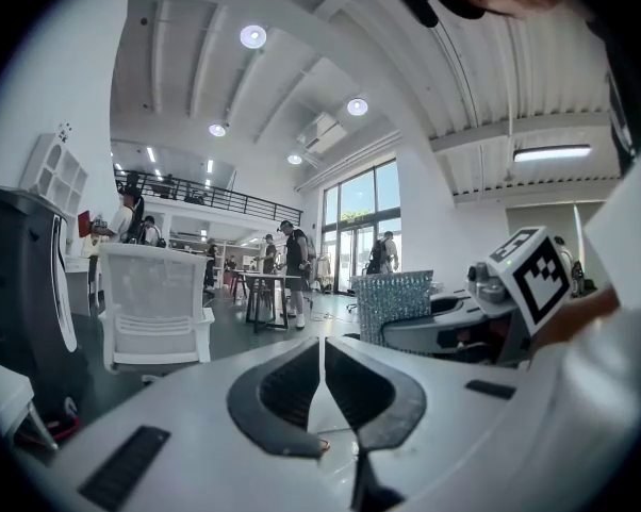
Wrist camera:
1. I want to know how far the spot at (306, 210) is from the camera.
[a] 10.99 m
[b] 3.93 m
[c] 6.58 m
c
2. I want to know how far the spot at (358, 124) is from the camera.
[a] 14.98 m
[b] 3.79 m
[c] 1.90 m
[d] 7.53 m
b
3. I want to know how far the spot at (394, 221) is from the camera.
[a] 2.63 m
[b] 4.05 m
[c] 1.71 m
b
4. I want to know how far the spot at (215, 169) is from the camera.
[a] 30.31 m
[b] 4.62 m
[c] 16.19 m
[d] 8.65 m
b
